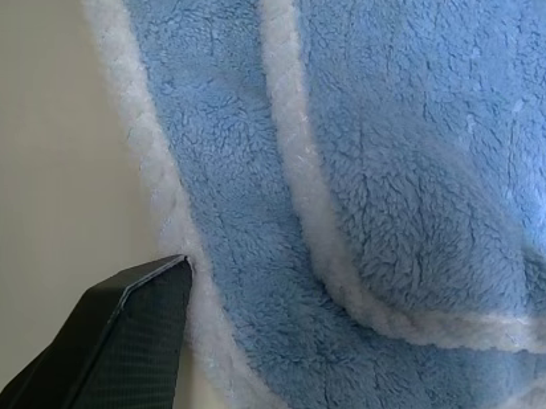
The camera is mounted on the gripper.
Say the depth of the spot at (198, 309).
9.7 cm from the camera.
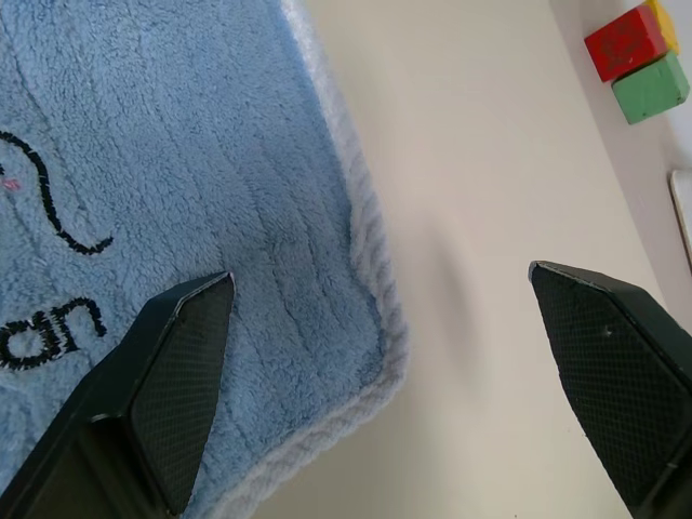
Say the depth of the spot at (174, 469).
6.5 cm from the camera.
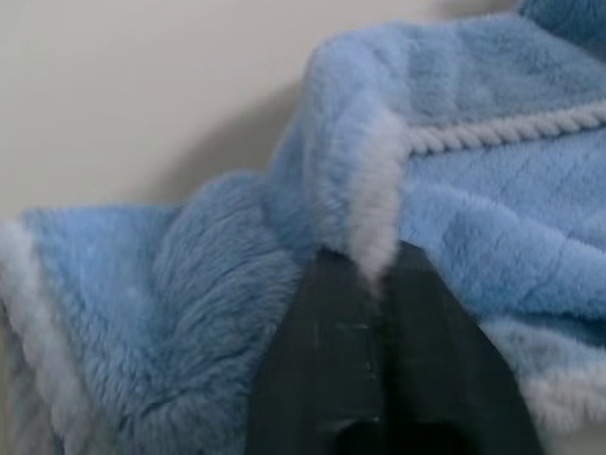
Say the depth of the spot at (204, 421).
7.8 cm from the camera.
